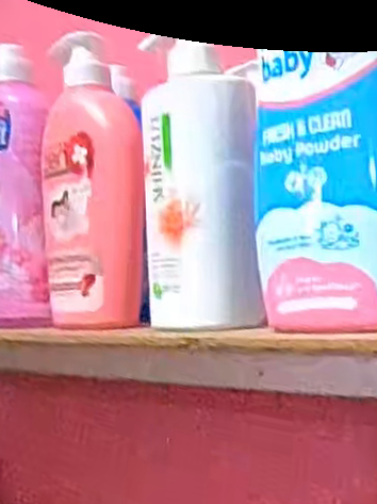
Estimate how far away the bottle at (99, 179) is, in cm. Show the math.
Edge pixels: (91, 32), (90, 329)
Real span ≈ 21.8 cm
Span in pixels = √((91 - 90)² + (329 - 32)²) = 297 px
Focal length ≈ 750 px
Distance = focal length × real span / span in pixels = 750 × 21.8 / 297 = 55.1 cm
